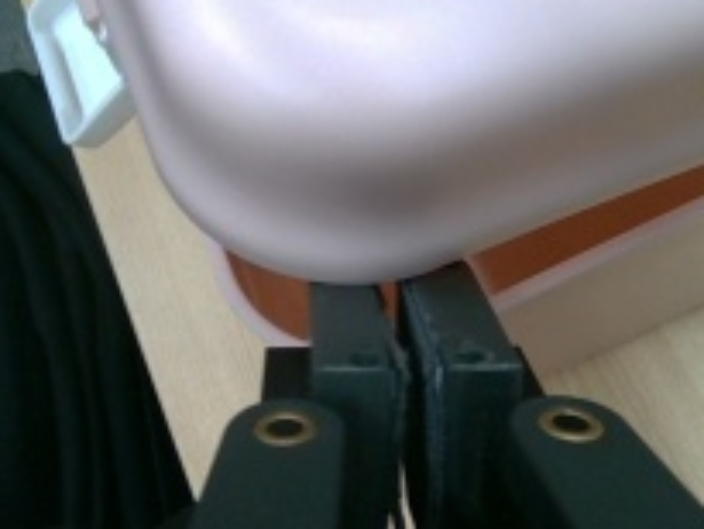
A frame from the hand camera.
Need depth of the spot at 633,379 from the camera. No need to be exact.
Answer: 24 cm
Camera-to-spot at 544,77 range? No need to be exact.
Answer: 8 cm
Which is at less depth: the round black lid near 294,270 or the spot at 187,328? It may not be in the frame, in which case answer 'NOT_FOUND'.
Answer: NOT_FOUND
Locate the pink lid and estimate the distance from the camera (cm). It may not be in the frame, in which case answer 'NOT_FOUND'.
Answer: 417,25, 8 cm
